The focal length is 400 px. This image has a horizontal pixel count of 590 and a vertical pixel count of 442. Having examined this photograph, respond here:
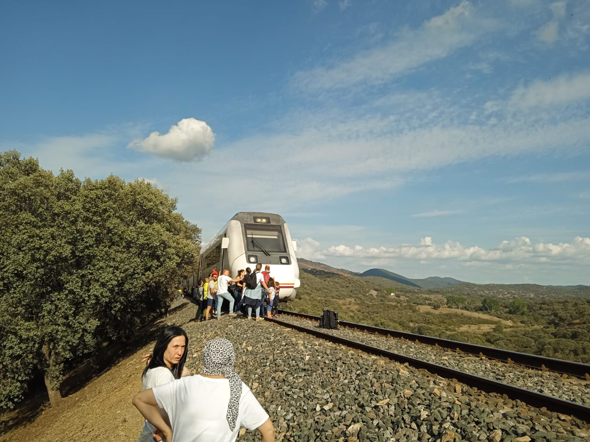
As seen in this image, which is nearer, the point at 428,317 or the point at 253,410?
the point at 253,410

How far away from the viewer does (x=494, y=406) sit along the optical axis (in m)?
5.50

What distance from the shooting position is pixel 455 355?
31.3 feet

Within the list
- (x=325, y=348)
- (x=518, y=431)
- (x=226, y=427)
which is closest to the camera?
(x=226, y=427)

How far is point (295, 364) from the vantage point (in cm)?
834

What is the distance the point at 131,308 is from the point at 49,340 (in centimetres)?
469

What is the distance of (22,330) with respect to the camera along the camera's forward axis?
15.5m

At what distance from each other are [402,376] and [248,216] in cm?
1166

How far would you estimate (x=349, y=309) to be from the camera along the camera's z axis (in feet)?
109

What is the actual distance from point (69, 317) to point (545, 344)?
1790 cm

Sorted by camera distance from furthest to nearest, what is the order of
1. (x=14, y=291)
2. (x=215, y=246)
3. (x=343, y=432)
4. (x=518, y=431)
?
(x=215, y=246) > (x=14, y=291) > (x=343, y=432) > (x=518, y=431)

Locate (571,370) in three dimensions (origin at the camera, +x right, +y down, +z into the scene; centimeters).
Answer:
(546, 296, 798)

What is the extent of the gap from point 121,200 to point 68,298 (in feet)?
16.6

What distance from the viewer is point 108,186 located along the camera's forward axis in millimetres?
19031

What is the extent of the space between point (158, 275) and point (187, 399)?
16600mm

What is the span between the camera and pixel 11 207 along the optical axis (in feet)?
58.5

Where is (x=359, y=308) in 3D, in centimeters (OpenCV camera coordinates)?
(561, 756, 3500)

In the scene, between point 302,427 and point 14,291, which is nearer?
point 302,427

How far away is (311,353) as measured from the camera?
29.4 ft

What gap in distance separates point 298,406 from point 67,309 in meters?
13.3

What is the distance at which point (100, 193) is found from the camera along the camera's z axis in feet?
57.7

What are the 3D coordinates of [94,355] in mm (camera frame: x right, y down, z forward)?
(-10095, 6807, 20344)

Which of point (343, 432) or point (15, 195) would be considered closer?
point (343, 432)
